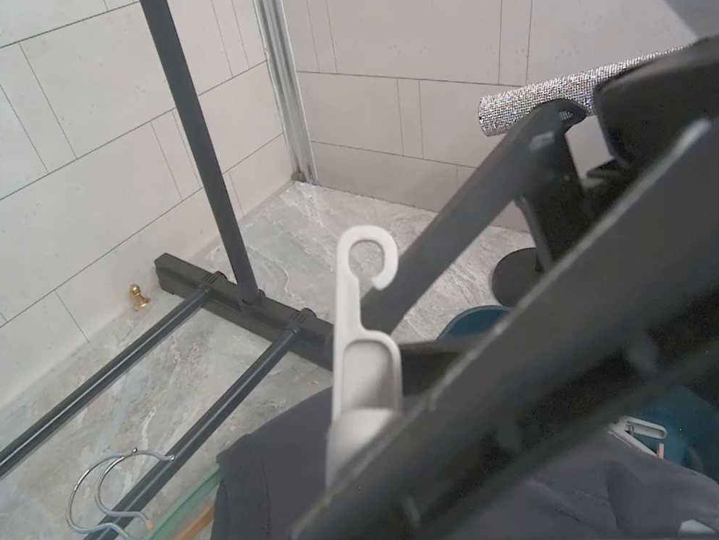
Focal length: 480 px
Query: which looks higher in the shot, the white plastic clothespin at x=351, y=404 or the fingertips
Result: The white plastic clothespin at x=351, y=404
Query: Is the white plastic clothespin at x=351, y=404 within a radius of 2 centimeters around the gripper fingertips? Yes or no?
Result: No
